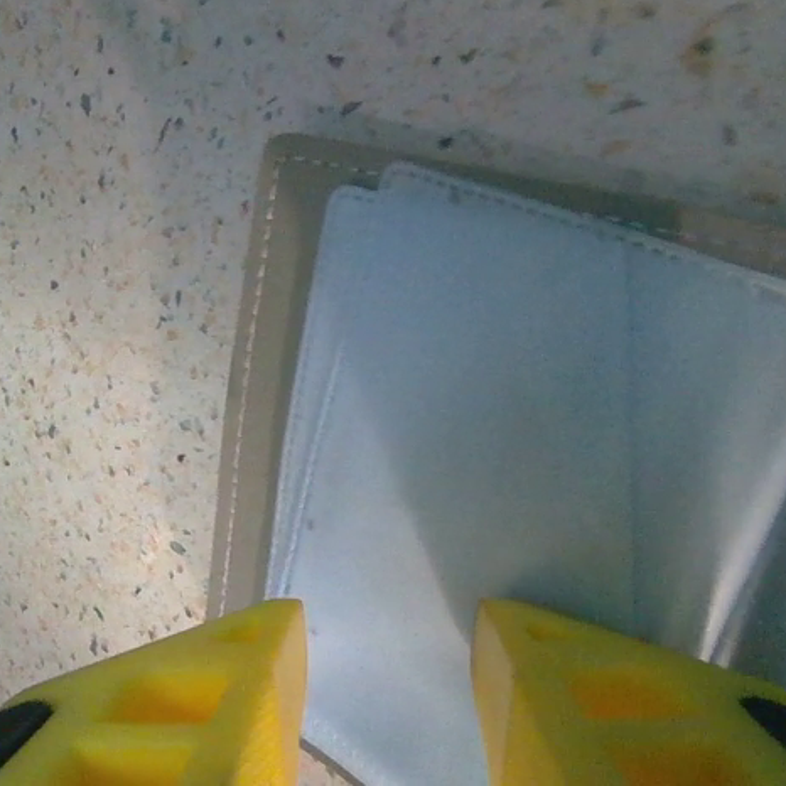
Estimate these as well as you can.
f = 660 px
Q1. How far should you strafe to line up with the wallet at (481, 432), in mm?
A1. 12 mm to the right

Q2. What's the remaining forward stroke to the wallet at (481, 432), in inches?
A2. 0.4 in

